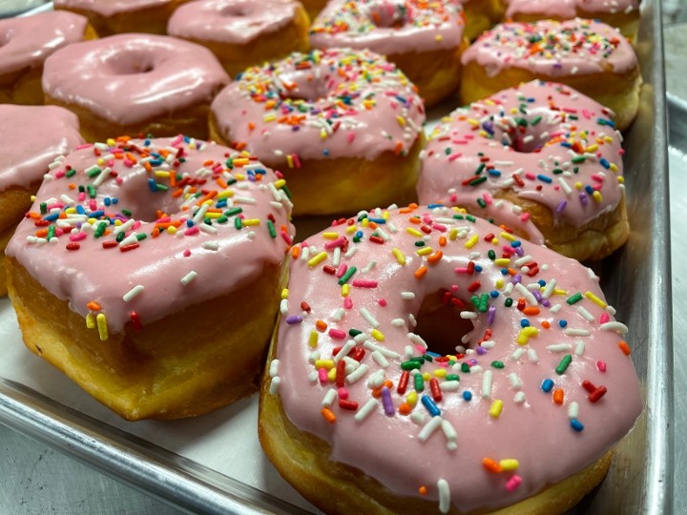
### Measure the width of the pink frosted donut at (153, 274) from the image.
roughly 84 mm

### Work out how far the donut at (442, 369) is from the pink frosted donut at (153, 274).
roughly 86 mm

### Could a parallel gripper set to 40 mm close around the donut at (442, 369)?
no

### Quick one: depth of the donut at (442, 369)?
roughly 253 mm

